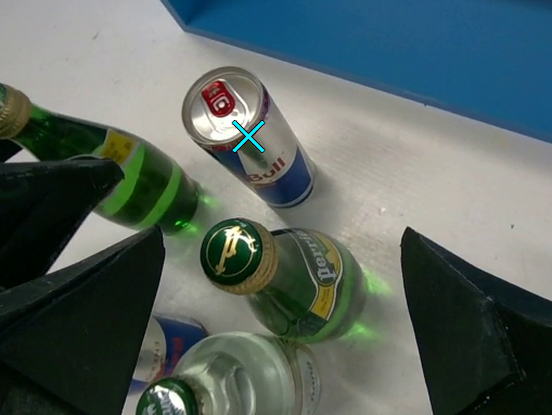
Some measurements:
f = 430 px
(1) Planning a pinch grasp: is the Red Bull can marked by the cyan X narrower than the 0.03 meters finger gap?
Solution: no
